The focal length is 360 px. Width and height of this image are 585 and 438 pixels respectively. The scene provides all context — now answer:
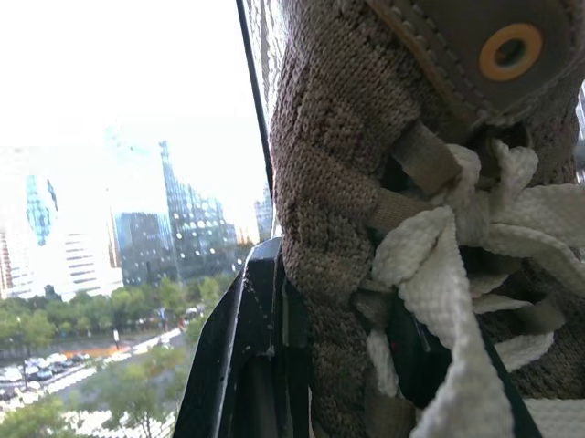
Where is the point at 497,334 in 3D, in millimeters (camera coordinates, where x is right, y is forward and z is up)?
(46, 81, -26)

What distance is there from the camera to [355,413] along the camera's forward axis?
0.072 meters

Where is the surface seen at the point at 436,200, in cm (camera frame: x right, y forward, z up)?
(2.8, 7.0, 0.3)

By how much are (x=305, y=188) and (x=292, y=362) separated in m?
0.033

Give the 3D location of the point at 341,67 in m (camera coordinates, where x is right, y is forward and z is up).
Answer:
(0.008, 0.065, 0.027)

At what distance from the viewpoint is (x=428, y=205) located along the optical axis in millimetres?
69

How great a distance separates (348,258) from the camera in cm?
6.9

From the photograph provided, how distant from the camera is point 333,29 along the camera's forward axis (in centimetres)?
6.4

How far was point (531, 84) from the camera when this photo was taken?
6.7cm

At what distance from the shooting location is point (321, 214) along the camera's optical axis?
0.070 meters

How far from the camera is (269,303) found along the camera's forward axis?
0.219ft

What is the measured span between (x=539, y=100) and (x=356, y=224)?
1.85 inches

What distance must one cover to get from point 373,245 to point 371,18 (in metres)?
0.040

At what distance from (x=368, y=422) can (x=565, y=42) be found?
0.079m

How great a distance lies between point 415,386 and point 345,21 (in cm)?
6.7

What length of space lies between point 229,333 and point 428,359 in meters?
0.036

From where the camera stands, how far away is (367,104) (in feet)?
0.215

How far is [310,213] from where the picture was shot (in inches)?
2.78
